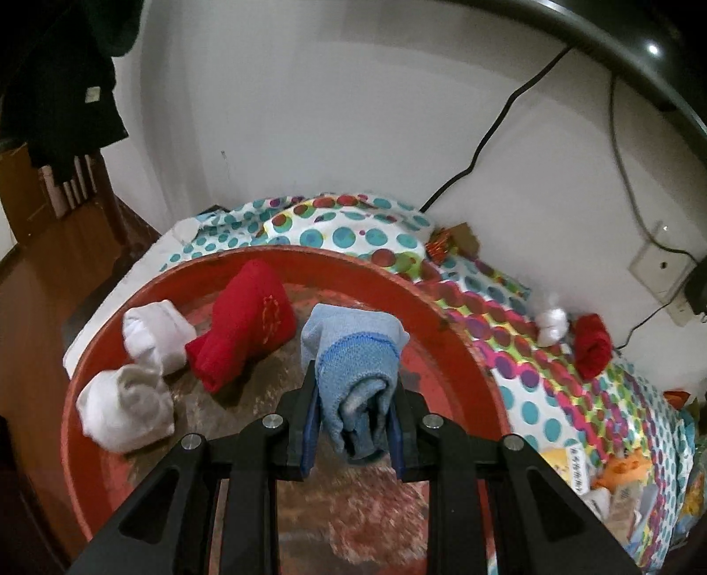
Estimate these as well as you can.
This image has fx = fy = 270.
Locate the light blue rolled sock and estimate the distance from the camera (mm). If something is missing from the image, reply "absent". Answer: [353, 354], 90 mm
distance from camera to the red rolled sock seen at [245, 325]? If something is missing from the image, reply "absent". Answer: 171 mm
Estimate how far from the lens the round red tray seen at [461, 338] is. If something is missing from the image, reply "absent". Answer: 201 mm
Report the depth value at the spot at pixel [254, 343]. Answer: 180 mm
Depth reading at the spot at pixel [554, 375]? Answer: 234 mm
